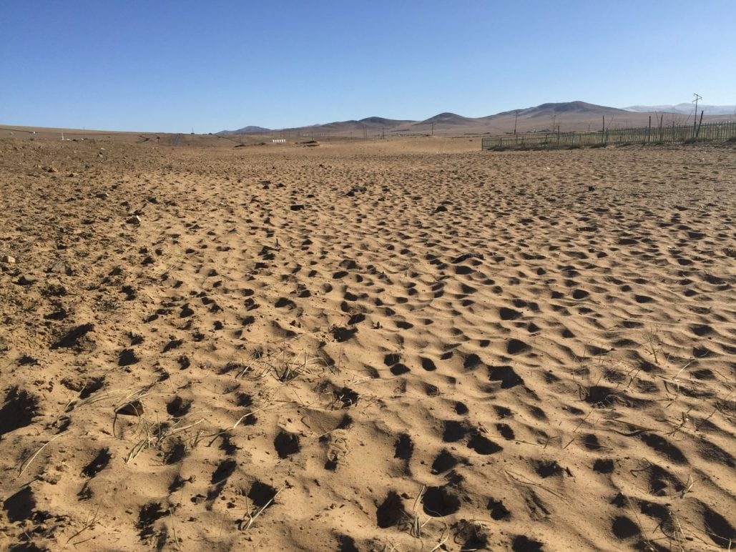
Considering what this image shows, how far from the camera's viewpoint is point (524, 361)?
120 inches

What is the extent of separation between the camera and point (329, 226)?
6.64 metres

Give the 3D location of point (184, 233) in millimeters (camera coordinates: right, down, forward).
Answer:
(-2072, -480, 5748)

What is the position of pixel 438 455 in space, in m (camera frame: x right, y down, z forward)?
(0.31, 0.79, 2.26)

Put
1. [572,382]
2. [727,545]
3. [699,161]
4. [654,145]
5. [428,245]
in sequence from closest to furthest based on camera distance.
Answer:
[727,545] < [572,382] < [428,245] < [699,161] < [654,145]

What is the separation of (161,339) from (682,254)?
186 inches

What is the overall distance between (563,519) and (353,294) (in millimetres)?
2575

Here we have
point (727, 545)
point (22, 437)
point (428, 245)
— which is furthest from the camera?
point (428, 245)

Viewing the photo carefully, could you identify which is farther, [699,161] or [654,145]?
[654,145]

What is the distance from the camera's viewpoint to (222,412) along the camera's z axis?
2.54m

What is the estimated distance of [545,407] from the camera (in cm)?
258

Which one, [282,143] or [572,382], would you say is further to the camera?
[282,143]

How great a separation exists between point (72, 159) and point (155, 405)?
10960 mm

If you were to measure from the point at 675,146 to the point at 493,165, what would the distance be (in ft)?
29.6

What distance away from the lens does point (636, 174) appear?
36.3 feet

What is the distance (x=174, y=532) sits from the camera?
70.8 inches

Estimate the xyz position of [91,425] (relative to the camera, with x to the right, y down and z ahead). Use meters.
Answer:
(-1.28, 0.69, 2.36)

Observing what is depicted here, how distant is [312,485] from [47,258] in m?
3.60

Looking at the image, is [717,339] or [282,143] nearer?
[717,339]

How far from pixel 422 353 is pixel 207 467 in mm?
1488

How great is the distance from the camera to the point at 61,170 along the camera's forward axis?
9.30 meters

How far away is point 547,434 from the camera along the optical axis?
2372 mm

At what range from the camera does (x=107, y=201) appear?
6768 mm
